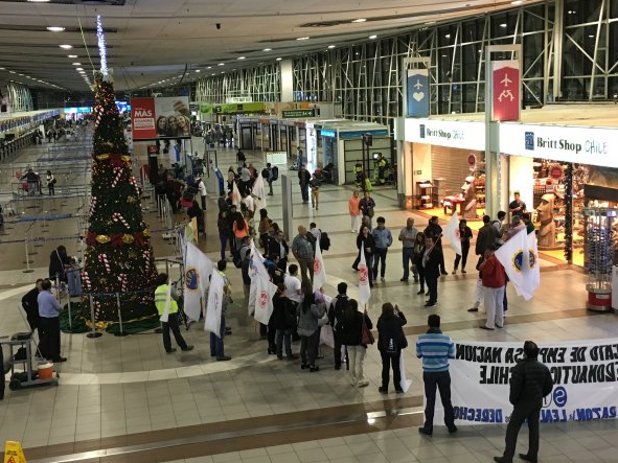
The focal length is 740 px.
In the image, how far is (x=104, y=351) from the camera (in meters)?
11.6

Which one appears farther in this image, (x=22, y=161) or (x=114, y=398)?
(x=22, y=161)

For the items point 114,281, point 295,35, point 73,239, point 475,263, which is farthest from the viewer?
point 295,35

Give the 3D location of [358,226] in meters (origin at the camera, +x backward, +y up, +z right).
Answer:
(-20.78, 0.15, 1.36)

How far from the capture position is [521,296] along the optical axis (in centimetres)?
1340

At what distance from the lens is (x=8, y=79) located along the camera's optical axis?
2752 inches

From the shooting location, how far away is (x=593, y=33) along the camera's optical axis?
23043 mm

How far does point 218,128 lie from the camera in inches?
2544

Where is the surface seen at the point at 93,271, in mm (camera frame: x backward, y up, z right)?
(-12879, -696, -3773)

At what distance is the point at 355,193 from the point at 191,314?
9.53 m

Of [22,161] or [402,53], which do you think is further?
[22,161]

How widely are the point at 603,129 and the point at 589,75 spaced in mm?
9851

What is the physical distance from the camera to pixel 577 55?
24.0 meters

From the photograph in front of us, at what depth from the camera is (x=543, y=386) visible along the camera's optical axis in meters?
7.29

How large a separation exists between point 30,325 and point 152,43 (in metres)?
21.1

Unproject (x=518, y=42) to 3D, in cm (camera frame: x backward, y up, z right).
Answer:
(-2631, 664, 733)

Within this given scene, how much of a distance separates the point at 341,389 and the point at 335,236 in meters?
11.0

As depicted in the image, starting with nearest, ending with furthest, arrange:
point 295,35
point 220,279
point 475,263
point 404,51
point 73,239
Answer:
point 220,279 → point 475,263 → point 73,239 → point 295,35 → point 404,51

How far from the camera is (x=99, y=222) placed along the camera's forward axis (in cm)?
1287

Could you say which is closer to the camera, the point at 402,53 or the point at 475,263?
the point at 475,263

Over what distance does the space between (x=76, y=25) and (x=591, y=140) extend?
1433cm

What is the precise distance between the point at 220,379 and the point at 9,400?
2793 mm

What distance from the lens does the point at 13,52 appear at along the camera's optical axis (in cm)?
3242
